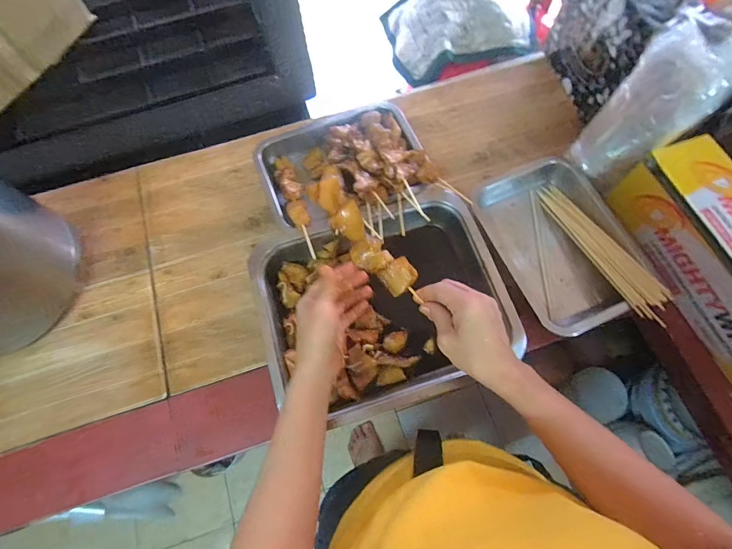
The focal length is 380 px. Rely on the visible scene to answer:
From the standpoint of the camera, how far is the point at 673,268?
0.54 meters

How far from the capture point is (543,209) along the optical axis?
0.61 m

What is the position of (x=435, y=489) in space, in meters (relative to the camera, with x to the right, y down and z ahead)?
(0.059, 0.184, 0.322)

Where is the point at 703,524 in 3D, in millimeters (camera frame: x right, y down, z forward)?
(263, 195, 293)

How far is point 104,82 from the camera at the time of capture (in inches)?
32.23

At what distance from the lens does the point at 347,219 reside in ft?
1.39

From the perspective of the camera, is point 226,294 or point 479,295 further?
point 226,294

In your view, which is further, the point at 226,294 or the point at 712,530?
the point at 226,294

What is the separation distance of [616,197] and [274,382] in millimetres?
579

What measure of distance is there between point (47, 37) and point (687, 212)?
1.18 meters

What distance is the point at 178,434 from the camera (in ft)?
1.70

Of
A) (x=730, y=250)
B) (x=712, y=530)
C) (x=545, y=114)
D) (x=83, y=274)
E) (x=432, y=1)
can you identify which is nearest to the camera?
(x=712, y=530)

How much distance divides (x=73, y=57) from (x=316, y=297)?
85.1cm

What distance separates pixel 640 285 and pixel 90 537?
1.57m

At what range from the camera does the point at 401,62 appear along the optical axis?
1.21 metres

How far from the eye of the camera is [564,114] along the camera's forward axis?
0.67 meters

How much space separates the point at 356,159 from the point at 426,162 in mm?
108

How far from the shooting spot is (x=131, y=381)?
53.7 centimetres

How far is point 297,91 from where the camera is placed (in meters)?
0.75

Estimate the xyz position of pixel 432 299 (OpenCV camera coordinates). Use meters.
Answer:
(0.074, 0.027, 0.417)

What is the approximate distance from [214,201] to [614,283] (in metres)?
0.63

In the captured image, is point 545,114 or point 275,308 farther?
point 545,114

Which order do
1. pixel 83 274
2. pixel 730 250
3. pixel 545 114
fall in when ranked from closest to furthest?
pixel 730 250, pixel 83 274, pixel 545 114
